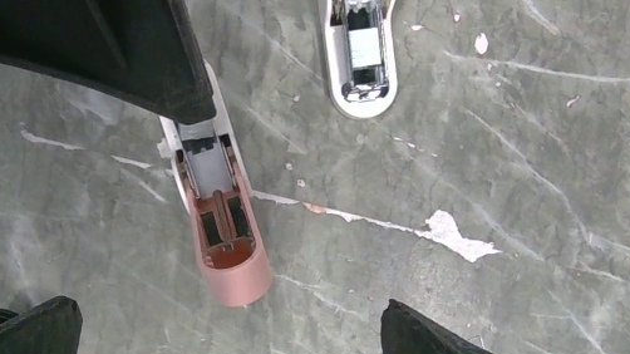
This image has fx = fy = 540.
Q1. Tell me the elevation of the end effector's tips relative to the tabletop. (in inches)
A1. approximately 3.6 inches

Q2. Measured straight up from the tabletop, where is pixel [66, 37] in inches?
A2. approximately 2.9 inches

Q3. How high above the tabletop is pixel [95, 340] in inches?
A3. approximately 0.0 inches

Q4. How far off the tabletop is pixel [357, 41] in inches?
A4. approximately 0.7 inches

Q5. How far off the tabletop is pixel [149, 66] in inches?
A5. approximately 2.3 inches

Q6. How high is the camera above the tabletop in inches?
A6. approximately 9.3 inches

